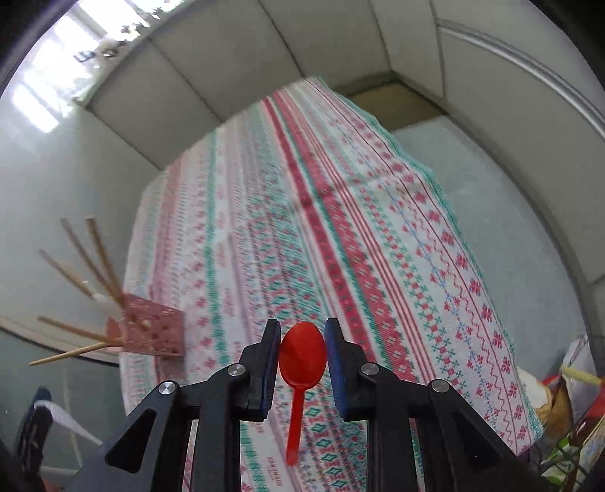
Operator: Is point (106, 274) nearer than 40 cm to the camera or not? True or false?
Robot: True
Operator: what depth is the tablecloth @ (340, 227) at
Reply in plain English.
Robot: 26.1 cm from the camera.
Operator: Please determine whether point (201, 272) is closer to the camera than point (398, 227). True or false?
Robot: False
